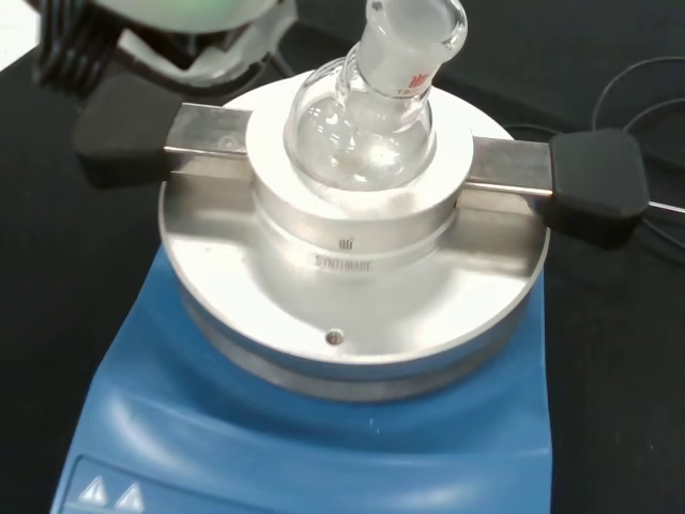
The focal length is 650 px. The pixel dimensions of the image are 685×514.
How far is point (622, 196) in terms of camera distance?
0.218 metres

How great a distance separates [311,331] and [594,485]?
150mm

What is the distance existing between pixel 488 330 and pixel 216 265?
0.095 meters

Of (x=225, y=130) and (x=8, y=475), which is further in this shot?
(x=8, y=475)

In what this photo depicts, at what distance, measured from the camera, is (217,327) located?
0.726ft

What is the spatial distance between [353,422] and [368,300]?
43 mm

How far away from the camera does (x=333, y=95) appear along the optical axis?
8.16 inches

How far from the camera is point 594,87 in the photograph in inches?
17.41

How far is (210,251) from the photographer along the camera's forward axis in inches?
9.03

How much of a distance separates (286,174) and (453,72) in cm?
26.5

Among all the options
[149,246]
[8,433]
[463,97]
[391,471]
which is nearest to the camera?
[391,471]

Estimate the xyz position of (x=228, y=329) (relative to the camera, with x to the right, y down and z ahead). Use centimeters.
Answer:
(-3.9, 2.4, 21.5)

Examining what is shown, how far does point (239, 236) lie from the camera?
0.234m

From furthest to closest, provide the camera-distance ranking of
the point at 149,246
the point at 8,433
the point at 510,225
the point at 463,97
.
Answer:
the point at 463,97 > the point at 149,246 > the point at 8,433 > the point at 510,225

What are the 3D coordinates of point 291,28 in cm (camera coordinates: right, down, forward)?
(-3.8, -16.1, 46.1)

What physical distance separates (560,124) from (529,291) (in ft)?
0.732

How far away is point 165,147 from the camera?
0.227m

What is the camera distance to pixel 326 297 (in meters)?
0.220

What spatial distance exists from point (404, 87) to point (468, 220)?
6.7cm

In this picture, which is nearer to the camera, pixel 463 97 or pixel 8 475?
pixel 8 475

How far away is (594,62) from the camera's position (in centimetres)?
45.9

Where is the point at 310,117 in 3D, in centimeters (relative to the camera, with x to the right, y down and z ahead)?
(-1.1, -4.6, 21.1)

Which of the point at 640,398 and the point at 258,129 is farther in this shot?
the point at 640,398
